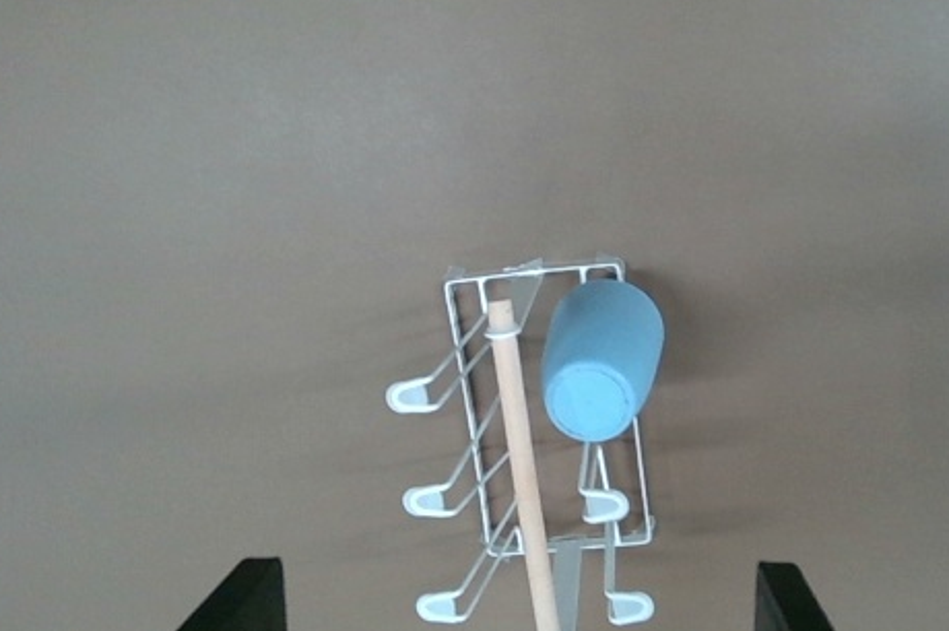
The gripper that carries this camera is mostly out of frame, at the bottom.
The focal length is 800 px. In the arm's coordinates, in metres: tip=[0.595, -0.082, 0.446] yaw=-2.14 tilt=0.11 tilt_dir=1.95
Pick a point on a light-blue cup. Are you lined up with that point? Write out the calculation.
Light-blue cup: at (607, 328)
Spot straight below the gripper: (588, 309)
Offset right in the image ≈ 0.012 m
Offset up in the image ≈ -0.009 m
Image right, in the arm's axes = (cos(yaw), sin(yaw)) = (cos(-2.14), sin(-2.14)) = (-0.539, -0.842)
Image up, in the arm's axes = (-sin(yaw), cos(yaw)) = (0.842, -0.539)
Move = offset right · image right + offset up · image up = 0.012 · (-0.539, -0.842) + (-0.009) · (0.842, -0.539) = (-0.014, -0.005) m
Target = tip + move = (0.595, -0.082) + (-0.014, -0.005) = (0.581, -0.087) m
Length of the move = √((-0.014)² + (-0.005)²) = 0.015 m
Lined up (within 0.02 m)? 0.015 < 0.02, so yes
